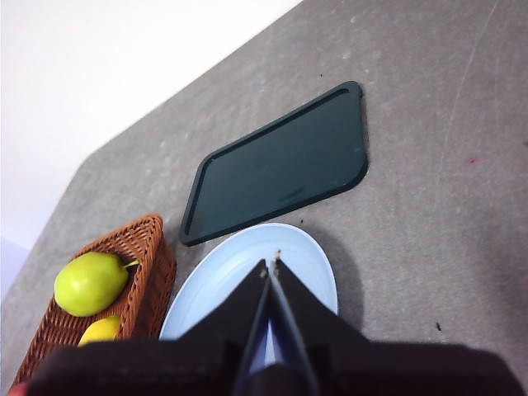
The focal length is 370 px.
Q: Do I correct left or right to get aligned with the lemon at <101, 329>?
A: Left
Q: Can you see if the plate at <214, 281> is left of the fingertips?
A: Yes
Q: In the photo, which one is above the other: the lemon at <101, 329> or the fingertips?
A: The fingertips
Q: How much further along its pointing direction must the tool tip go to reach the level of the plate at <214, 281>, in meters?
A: 0.231 meters
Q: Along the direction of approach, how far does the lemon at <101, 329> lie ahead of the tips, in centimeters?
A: 22.3 centimeters
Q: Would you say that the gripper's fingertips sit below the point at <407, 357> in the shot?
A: No
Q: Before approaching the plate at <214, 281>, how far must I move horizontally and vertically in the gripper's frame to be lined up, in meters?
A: Left 0.059 meters, then down 0.155 meters
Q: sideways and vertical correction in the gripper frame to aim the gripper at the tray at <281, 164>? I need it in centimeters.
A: Right 1.3 centimeters, then down 5.1 centimeters
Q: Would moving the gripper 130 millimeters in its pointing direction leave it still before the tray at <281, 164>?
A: Yes
